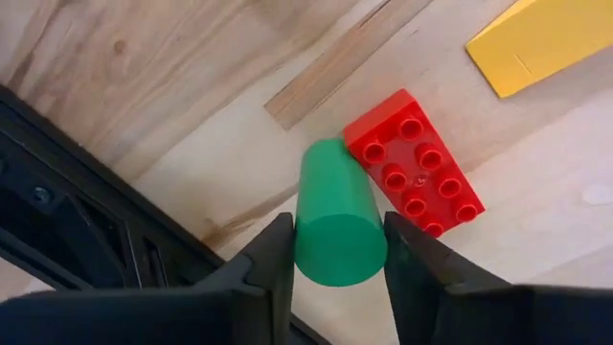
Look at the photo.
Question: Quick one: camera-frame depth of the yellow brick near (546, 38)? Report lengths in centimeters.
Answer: It's about 11.0 cm away.

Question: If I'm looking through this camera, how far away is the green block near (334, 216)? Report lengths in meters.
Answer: Estimated at 0.087 m.

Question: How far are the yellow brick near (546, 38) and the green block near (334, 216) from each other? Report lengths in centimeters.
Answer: Looks like 10.2 cm.

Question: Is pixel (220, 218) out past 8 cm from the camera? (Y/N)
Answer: Y.

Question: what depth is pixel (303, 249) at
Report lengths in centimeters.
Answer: Somewhere near 9.1 cm.

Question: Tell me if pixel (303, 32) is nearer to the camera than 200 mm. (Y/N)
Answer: Y.

